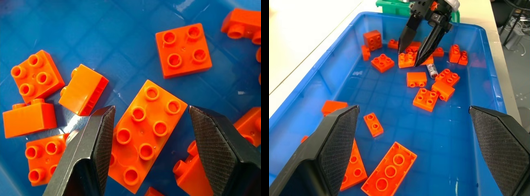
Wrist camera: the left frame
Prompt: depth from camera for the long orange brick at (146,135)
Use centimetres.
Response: Roughly 9.9 cm.

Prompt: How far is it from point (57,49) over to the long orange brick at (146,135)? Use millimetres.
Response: Roughly 104 mm.

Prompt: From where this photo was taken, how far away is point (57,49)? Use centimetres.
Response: Roughly 13.8 cm.

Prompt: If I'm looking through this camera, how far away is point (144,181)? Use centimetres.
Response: Roughly 11.1 cm.

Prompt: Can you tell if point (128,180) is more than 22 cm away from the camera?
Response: Nope.

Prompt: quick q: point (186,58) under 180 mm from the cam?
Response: Yep.

